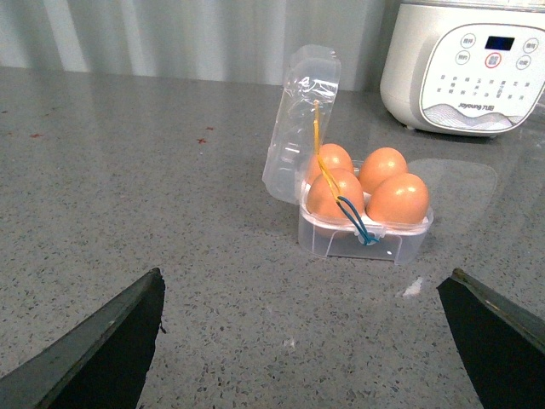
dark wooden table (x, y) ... not in view
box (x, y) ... (341, 240)
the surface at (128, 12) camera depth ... 67.1cm
